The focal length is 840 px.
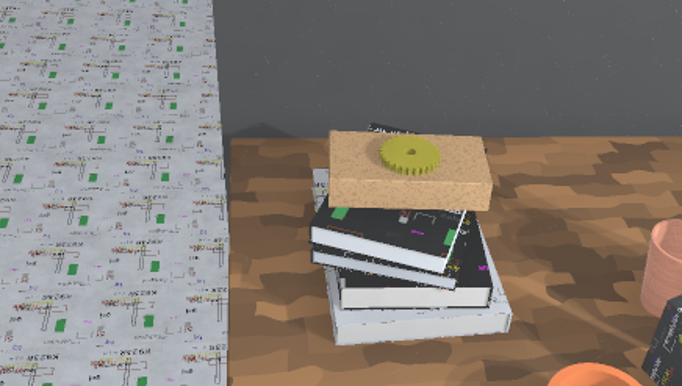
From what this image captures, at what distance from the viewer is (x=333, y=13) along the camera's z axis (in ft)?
3.153

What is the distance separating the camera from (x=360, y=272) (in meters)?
0.779

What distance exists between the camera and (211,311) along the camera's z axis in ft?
6.572

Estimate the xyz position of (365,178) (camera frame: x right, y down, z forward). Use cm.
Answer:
(2.3, -1.3, 77.7)

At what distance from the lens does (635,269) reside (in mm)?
878

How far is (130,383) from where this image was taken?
1.827 metres

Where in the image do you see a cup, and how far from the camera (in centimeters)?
(674,272), 77.2 centimeters

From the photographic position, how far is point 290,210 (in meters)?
0.941

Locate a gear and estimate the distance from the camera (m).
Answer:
(410, 155), 0.797 m

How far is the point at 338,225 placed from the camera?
30.45 inches

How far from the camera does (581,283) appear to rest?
857 millimetres
